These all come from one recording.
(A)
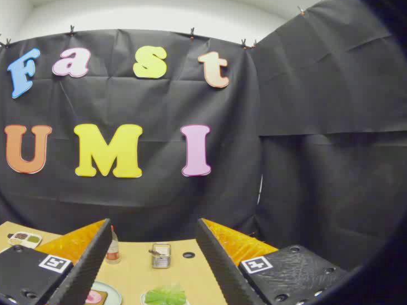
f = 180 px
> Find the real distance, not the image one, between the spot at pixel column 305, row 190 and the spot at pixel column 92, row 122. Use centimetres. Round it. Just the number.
113
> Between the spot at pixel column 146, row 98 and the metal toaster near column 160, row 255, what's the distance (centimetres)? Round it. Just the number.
85
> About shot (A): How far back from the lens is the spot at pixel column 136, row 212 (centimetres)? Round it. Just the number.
85
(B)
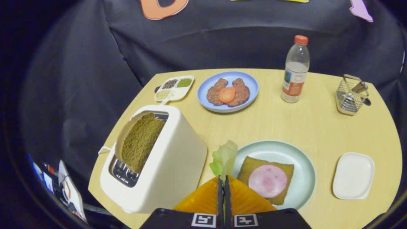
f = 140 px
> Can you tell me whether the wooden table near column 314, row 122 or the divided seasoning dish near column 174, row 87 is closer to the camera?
wooden table
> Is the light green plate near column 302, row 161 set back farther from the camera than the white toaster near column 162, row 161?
yes
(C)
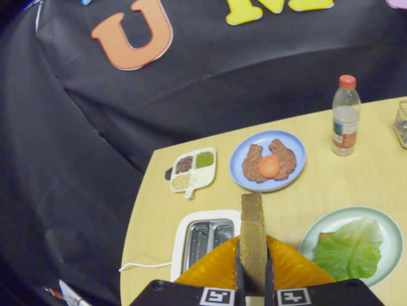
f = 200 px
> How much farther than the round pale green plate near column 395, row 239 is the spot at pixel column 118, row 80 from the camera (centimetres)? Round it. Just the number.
49
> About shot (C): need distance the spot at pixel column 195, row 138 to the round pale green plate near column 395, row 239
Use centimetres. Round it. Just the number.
80
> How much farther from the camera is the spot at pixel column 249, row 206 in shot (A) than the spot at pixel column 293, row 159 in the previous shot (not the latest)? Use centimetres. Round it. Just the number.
80
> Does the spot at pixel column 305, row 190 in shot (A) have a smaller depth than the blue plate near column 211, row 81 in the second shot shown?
no
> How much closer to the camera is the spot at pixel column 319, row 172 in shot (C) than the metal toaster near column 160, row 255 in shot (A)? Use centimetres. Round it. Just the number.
16
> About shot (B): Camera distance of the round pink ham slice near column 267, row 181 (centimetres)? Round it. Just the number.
21
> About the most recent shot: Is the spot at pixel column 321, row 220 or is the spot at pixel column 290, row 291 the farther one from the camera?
spot at pixel column 321, row 220
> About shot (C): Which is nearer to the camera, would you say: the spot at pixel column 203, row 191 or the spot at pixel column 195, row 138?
spot at pixel column 203, row 191
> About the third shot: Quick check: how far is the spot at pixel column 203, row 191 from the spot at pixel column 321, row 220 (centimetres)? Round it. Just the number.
32
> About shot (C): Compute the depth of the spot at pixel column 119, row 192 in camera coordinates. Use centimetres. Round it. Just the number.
89
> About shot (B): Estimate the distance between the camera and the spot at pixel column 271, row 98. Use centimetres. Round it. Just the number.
40
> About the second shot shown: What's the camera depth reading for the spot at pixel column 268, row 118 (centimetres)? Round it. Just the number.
35
